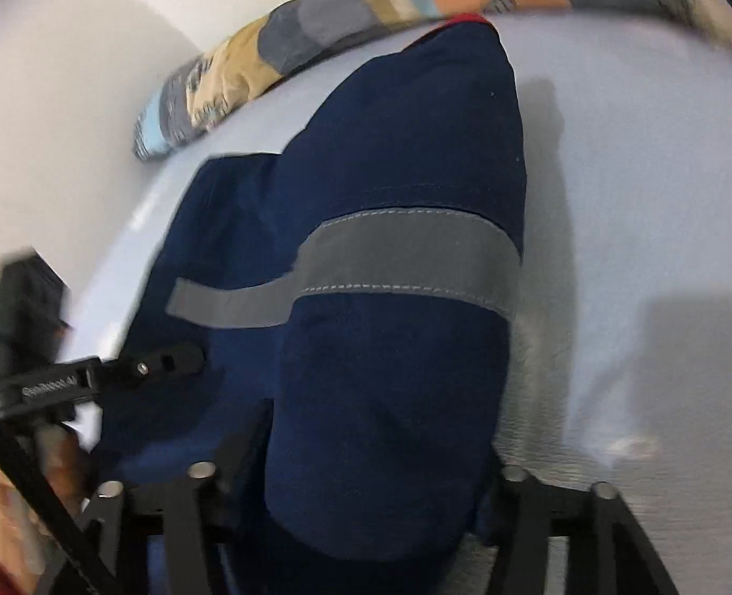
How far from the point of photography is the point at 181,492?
2.24 inches

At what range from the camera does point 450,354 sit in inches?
3.16

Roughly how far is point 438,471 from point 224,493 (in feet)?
0.17

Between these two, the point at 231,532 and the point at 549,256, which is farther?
the point at 549,256

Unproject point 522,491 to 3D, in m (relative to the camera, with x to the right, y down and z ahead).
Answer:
(0.039, 0.046, 0.062)

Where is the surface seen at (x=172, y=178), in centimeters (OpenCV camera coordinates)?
(-44.5, -28.6, 63.1)

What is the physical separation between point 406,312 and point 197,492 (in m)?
0.07

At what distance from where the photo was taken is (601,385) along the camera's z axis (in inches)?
3.94

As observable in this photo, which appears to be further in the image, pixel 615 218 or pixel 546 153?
pixel 546 153

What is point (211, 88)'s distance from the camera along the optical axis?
0.54m

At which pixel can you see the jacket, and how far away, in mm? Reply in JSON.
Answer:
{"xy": [388, 381], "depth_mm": 81}

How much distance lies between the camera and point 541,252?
0.458ft

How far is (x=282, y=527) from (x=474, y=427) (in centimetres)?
5.8

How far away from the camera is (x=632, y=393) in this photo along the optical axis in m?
0.09

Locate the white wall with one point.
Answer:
(41, 114)

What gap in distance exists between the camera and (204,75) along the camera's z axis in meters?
0.54

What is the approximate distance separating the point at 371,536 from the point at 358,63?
51.6cm

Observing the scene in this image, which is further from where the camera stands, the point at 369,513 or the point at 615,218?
the point at 615,218

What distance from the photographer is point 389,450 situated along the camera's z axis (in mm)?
74
